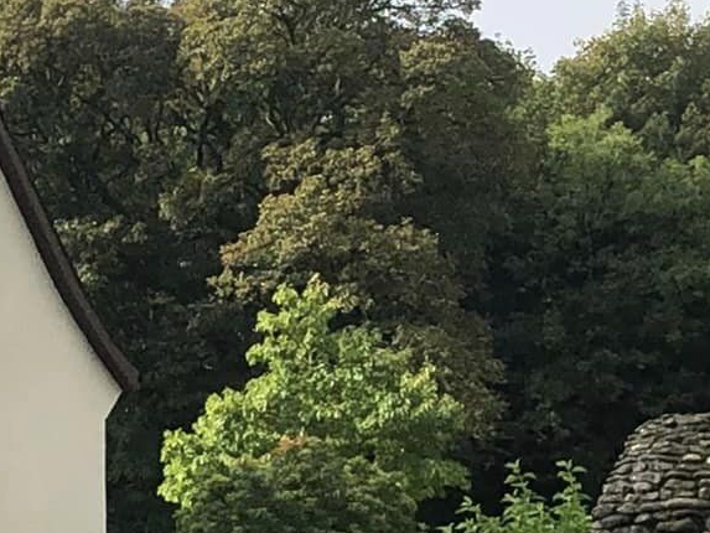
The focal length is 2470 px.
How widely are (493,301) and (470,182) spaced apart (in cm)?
594

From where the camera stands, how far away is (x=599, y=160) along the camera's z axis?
56738 millimetres

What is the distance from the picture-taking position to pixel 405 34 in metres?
50.2

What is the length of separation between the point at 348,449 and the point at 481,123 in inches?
530

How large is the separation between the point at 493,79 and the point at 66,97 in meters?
8.82

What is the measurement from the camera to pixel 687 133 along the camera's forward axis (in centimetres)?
5939

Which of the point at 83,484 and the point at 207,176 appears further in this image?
the point at 207,176

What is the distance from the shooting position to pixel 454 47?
49307 mm

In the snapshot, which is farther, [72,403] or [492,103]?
[492,103]

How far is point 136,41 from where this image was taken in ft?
168

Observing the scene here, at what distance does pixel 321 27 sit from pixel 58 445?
81.4 feet

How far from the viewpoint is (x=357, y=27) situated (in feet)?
165

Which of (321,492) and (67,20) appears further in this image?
(67,20)

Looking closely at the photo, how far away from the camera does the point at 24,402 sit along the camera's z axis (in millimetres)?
25831

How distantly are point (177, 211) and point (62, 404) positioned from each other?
24.1m

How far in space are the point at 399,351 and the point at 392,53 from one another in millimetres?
7859

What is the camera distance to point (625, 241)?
185 ft

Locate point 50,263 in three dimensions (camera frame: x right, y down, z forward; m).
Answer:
(-3.24, -0.03, 26.21)

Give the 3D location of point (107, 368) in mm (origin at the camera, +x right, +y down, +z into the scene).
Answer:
(-2695, 1118, 26908)

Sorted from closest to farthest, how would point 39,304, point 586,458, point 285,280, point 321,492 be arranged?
point 39,304
point 321,492
point 285,280
point 586,458

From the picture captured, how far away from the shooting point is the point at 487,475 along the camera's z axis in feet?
189

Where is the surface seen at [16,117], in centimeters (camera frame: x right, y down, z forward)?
(-693, -307, 5043)

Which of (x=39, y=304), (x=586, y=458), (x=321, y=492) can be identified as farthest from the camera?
(x=586, y=458)
